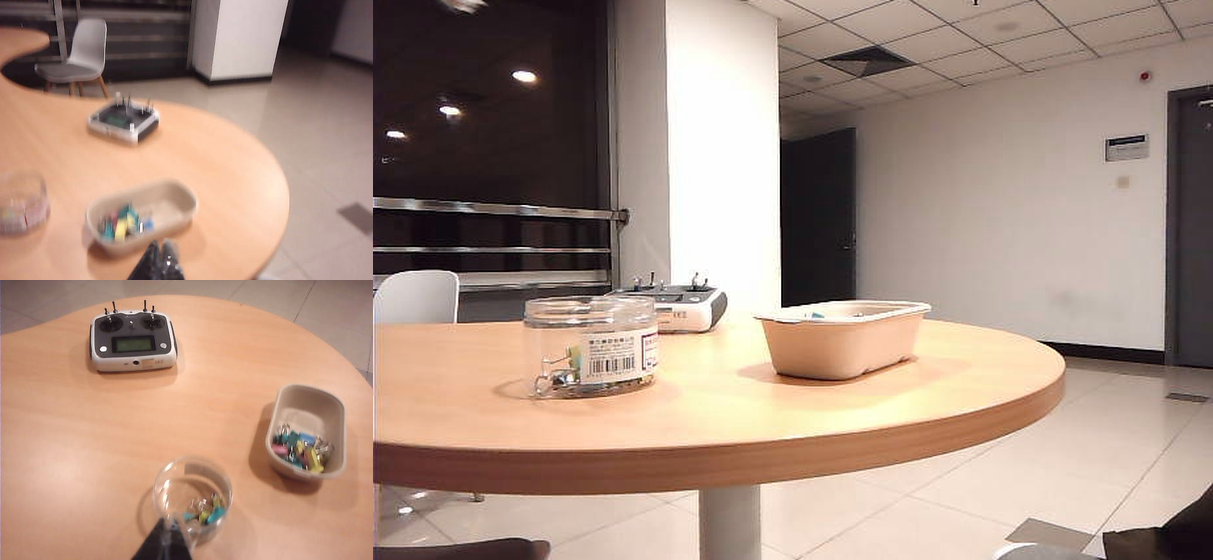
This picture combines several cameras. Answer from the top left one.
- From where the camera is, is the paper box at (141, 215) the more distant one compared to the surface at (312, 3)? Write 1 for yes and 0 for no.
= 0
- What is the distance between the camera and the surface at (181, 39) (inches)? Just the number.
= 150.8
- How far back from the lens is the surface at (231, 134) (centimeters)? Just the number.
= 86.7
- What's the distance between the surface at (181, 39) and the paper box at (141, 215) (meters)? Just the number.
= 3.606
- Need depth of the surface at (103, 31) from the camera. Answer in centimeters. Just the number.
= 227.1
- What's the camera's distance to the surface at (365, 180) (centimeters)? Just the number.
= 214.5
